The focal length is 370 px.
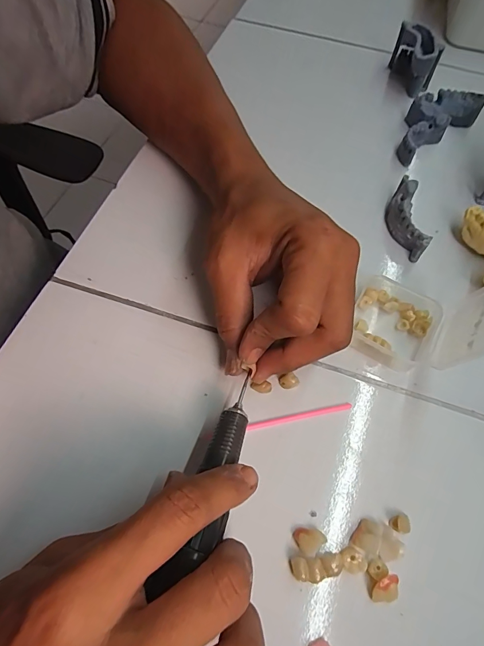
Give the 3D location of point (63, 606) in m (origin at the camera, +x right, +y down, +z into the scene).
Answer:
(-0.056, 0.089, 0.110)

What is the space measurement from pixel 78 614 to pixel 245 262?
176mm

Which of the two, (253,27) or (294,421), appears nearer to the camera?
(294,421)

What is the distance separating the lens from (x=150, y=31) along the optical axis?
0.312 metres

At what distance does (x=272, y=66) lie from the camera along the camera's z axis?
499 mm

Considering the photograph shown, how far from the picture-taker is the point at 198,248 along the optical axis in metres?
0.292

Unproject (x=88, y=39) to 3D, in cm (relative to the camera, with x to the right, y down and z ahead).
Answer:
(-11.6, -21.4, 30.1)

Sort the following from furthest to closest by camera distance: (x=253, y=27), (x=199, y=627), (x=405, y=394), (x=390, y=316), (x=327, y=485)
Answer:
(x=253, y=27) → (x=390, y=316) → (x=405, y=394) → (x=327, y=485) → (x=199, y=627)

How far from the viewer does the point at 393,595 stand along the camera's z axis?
0.179m

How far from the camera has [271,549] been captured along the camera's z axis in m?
0.192

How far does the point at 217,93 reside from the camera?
300mm

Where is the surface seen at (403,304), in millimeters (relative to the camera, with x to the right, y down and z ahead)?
(117, -12, 271)

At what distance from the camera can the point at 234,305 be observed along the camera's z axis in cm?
22.0

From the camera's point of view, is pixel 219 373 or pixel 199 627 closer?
pixel 199 627

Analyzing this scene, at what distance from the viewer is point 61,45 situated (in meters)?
0.281

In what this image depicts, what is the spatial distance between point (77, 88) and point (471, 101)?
0.359 metres

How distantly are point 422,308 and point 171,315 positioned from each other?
178mm

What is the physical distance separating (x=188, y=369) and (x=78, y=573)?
0.141 meters

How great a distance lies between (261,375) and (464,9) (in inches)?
18.73

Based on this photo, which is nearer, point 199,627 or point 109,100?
point 199,627

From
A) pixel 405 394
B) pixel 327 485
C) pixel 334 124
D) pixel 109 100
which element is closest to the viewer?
pixel 327 485

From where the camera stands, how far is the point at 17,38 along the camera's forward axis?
26.4cm

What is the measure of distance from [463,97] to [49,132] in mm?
476
